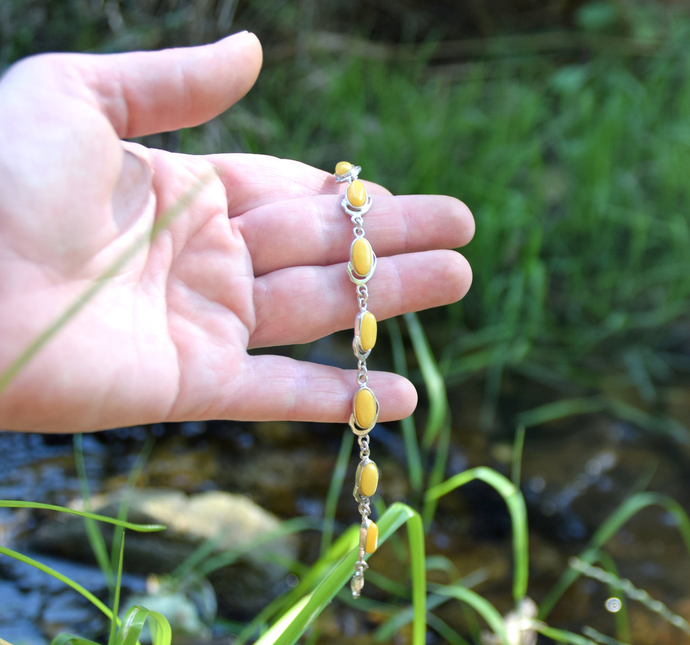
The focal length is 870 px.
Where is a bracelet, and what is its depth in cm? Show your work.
Location: (361, 351)
Edge pixels: (351, 165), (358, 596)
Apparent size = sqrt((358 - 351)^2 + (596 - 165)^2) = 431 px
Physical size ≈ 13.5 cm
Distance = focal length * physical size / apparent size = 870 * 13.5 / 431 = 27.3 cm
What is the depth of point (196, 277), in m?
0.267
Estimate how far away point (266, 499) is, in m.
0.384
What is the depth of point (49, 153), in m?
0.236
